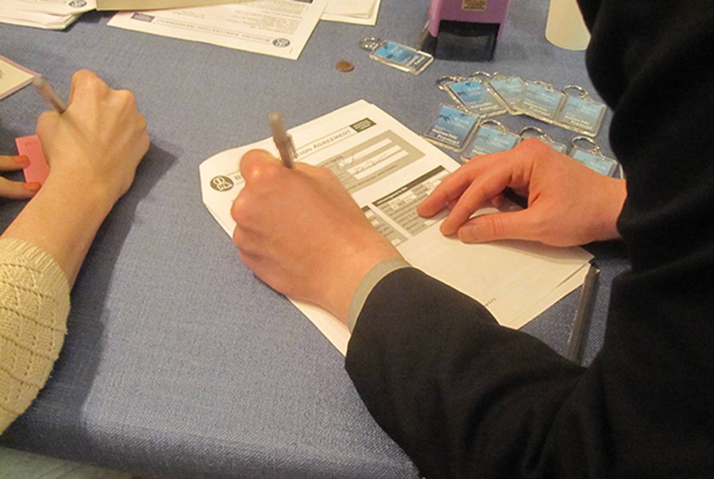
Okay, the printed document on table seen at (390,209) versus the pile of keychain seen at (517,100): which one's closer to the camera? The printed document on table
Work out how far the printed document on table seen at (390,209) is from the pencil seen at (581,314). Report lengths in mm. Approx. 191mm
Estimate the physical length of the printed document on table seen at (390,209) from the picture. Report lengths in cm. Approx. 33.6cm
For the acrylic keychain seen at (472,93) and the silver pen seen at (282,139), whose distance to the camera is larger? The acrylic keychain
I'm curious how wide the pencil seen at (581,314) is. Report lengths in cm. Approx. 1.0cm
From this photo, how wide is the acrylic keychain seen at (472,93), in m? Approx. 0.042m
